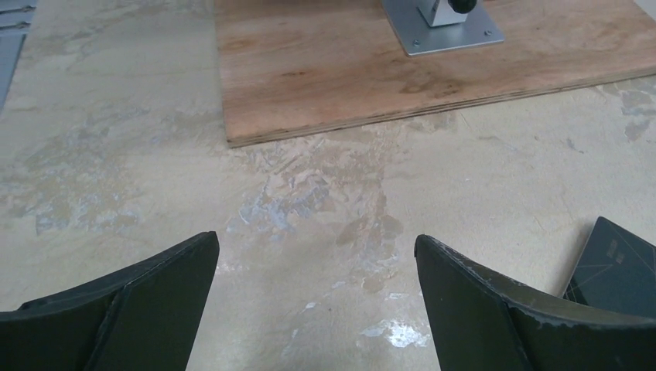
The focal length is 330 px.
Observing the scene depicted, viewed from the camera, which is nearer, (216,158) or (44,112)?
(216,158)

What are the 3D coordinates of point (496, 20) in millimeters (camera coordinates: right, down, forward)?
(166, -171, 335)

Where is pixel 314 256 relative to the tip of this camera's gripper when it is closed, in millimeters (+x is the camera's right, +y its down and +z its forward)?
(-5, 23, 80)

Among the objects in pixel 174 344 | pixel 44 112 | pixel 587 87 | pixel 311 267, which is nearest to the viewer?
pixel 174 344

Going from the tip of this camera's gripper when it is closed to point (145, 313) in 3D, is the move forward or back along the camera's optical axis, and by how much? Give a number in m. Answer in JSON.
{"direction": "back", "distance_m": 0.058}

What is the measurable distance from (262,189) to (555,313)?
0.694ft

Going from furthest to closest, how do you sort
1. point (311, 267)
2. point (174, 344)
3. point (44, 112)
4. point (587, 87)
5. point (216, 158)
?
point (587, 87), point (44, 112), point (216, 158), point (311, 267), point (174, 344)

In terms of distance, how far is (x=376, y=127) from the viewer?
282 millimetres

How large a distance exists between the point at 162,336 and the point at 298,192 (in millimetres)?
160

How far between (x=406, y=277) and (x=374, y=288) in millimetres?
23

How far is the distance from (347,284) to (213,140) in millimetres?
159

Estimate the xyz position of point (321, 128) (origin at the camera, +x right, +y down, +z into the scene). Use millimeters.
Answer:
(-10, -49, 274)

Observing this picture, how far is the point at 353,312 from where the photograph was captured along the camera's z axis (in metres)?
0.211

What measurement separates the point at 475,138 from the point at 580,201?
0.298ft

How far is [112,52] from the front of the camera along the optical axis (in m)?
0.322

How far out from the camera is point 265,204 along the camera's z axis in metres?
0.247

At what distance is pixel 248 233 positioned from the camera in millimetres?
236

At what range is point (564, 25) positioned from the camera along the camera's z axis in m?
0.333

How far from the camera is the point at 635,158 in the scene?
27.1 centimetres

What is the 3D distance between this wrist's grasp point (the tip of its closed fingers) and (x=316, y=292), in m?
0.082

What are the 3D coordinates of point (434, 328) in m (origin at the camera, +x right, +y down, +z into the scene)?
(0.038, 0.052, 0.123)

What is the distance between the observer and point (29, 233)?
0.768ft

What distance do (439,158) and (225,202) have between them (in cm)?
17.1

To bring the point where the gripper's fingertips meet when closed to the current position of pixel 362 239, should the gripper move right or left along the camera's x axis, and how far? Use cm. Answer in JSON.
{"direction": "right", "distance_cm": 2.9}

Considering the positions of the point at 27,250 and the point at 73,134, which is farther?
the point at 73,134

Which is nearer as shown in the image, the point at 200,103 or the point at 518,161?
the point at 518,161

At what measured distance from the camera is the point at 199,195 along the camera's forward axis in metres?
0.250
